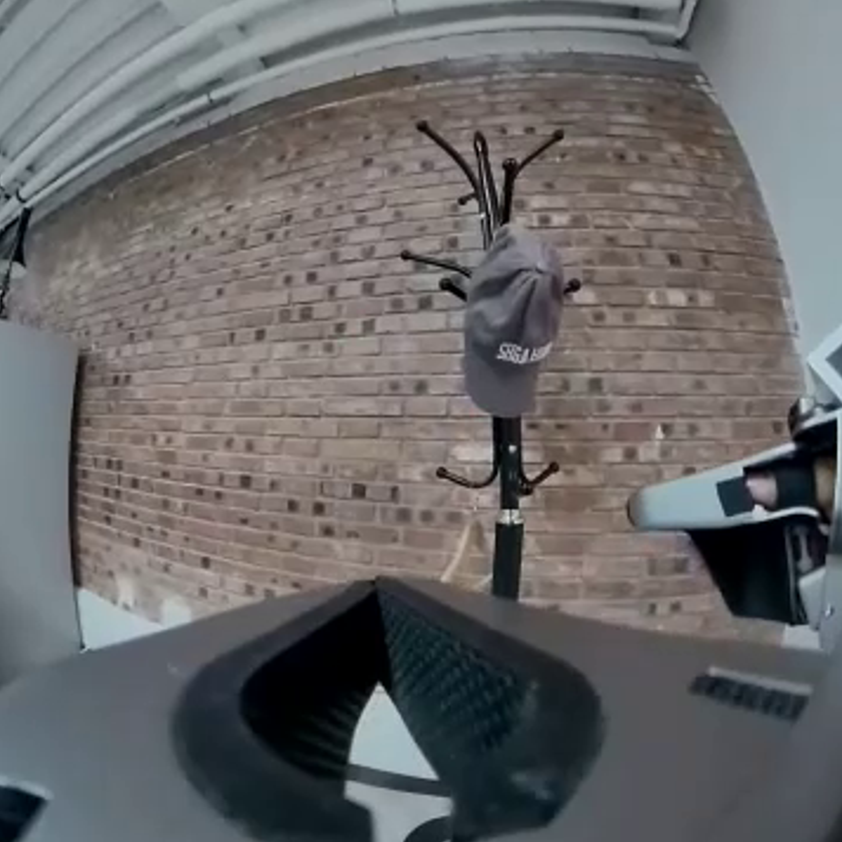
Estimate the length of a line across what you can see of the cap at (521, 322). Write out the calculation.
True size ≈ 13.2 cm
Edges: (466, 315), (557, 327)
Apparent size = √((557 - 466)² + (327 - 315)²) = 92 px
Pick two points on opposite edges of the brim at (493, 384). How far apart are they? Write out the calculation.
True size ≈ 11.6 cm
Edges: (465, 379), (535, 393)
Apparent size = √((535 - 465)² + (393 - 379)²) = 71 px
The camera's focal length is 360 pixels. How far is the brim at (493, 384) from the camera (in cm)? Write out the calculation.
Distance = focal length · true size / apparent size = 360 · 11.6 / 71 = 58.8 cm
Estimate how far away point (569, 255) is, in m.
0.914
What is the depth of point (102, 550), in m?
1.295
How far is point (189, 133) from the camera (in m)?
1.436
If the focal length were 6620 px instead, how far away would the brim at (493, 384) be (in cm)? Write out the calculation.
Distance = focal length · true size / apparent size = 6620 · 11.6 / 71 = 1081.6 cm
